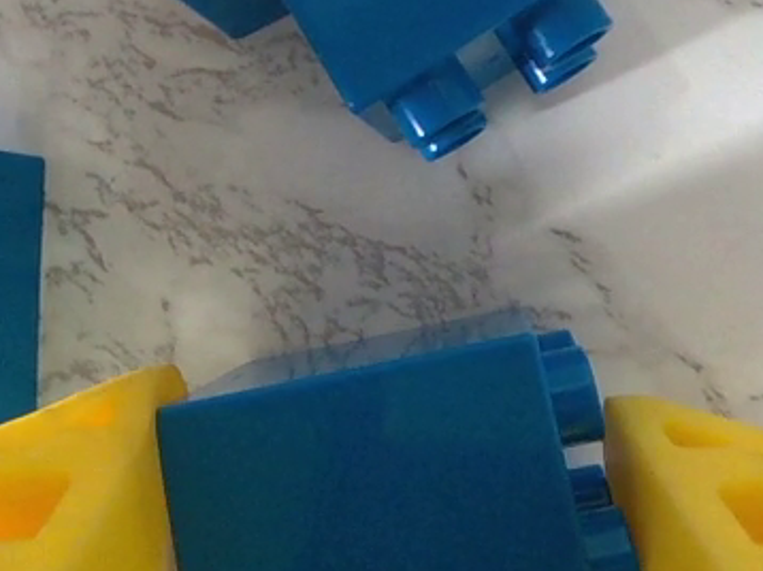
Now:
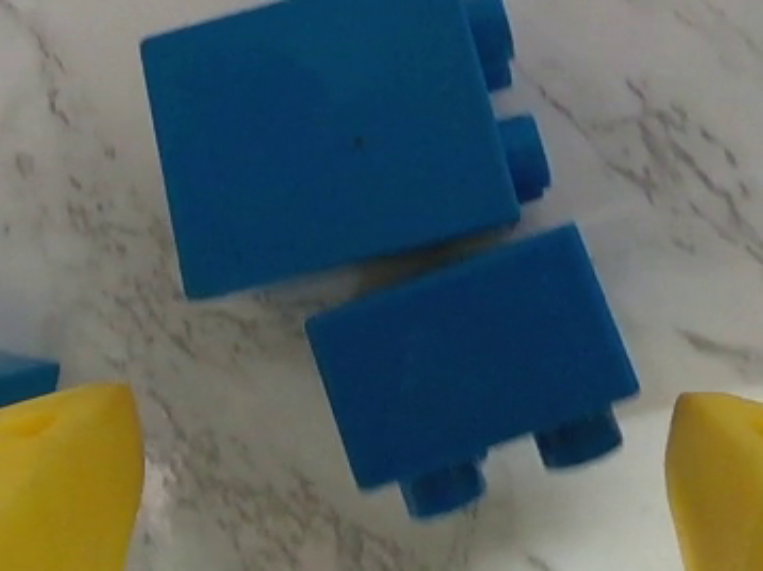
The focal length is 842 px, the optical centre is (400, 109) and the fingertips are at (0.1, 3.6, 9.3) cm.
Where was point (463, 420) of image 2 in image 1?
[441, 11]
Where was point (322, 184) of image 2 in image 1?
out of view
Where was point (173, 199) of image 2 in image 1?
out of view
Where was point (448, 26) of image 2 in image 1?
out of view
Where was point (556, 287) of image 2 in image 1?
out of view
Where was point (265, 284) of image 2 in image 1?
out of view
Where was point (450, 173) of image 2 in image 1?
out of view
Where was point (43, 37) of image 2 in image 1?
out of view
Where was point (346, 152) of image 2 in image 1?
out of view
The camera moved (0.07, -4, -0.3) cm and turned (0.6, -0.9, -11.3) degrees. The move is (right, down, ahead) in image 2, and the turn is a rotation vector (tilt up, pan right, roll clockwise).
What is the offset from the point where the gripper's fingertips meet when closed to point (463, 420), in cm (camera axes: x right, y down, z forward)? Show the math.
In image 1: (441, 11)
Lens distortion: small
With the camera's turn undone = (441, 11) rotated by (-0.6, 0.9, 11.3) degrees = (472, 31)
Shift in y = 31 - 420 = -389 px
Pixels from centre = 31 - 109 = -78 px
Depth = (focal length * move down - pixels from centre * move ahead) / shift = (842 * (-4) - (-78) * (-0.3)) / (-389) = (-3368 - 23.4) / (-389) = -3391.4 / (-389) = 8.7 cm
Right of the camera = (x - centre x) * depth / focal length = (463 - 400) * 8.7 / 842 = 0.7 cm
Down from the camera = (y - centre y) * depth / focal length = (420 - 109) * 8.7 / 842 = 3.2 cm
Offset = (right, down, depth) - fingertips = (0.7, 3.2, 8.7) - (0.1, 3.6, 9.3) = (0.6, -0.4, -0.6) cm
Between the fingers? yes
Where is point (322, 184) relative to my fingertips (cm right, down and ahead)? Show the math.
In image 1: out of view, so can't triangulate
Depth by eye: about 9.3 cm
Right of the camera = (x - centre x) * depth / focal length = (322 - 400) * 9.3 / 842 = -0.9 cm
Down from the camera = (y - centre y) * depth / focal length = (184 - 109) * 9.3 / 842 = 0.8 cm
Offset = (right, down, depth) - fingertips = (-0.9, 0.8, 9.3) - (0.1, 3.6, 9.3) = (-1.0, -2.8, 0.0) cm
Between the fingers? no
